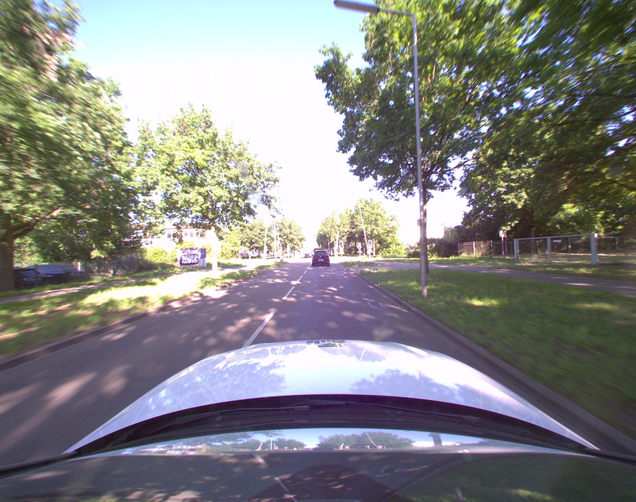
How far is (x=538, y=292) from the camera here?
6.73m

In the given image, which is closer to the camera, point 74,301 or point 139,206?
point 74,301

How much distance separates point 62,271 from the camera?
1708 cm

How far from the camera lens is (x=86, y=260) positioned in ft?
80.8

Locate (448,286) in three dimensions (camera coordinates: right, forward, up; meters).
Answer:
(4.29, 8.13, -1.23)

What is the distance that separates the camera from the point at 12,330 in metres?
5.04

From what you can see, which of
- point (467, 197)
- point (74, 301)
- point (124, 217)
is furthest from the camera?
point (467, 197)

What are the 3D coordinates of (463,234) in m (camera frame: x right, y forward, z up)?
(15.49, 26.17, 1.62)

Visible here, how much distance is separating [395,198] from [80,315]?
41.0 feet

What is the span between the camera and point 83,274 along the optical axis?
18.6m

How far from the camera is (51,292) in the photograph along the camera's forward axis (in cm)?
1094

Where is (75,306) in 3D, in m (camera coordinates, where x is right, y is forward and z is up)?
(-7.65, 7.37, -1.75)

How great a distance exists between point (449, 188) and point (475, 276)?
5128mm

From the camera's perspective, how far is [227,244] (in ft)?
162

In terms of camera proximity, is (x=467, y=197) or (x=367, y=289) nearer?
(x=367, y=289)

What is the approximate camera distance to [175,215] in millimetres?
16573

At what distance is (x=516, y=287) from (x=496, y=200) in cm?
1842

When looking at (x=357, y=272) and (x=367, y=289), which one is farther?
(x=357, y=272)

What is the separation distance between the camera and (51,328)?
4.90 m

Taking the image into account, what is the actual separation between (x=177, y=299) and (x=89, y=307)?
7.28ft

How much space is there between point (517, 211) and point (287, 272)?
21.7 m

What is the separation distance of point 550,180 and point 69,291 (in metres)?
23.8

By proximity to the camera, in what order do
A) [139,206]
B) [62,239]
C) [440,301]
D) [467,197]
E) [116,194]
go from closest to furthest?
[440,301], [116,194], [139,206], [62,239], [467,197]
